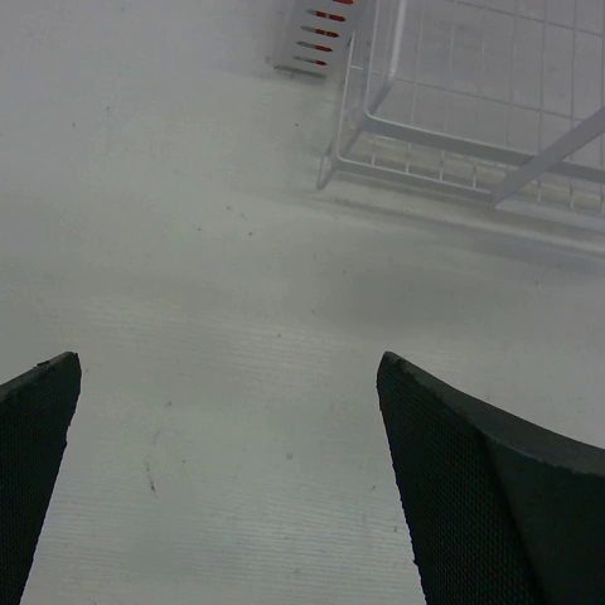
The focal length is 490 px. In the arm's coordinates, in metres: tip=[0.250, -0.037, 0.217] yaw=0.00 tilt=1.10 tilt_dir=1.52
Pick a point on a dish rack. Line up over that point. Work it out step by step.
Dish rack: at (503, 103)
Where the gripper would land: (202, 416)
Gap right in the image ≈ 0.254 m
Gap up in the image ≈ 0.266 m
Image right, in the arm's axes = (cos(yaw), sin(yaw)) = (cos(0.00), sin(0.00)) = (1.000, 0.000)
Image up, in the arm's axes = (-sin(yaw), cos(yaw)) = (0.000, 1.000)
Move = gap right * image right + gap up * image up = 0.254 * (1.000, 0.000) + 0.266 * (0.000, 1.000) = (0.254, 0.266) m
Target = tip + move = (0.250, -0.037) + (0.254, 0.266) = (0.504, 0.229) m
Distance to move = sqrt(0.254^2 + 0.266^2) = 0.368 m
Lined up before the move (within 0.02 m)? 0.368 >= 0.02, so no
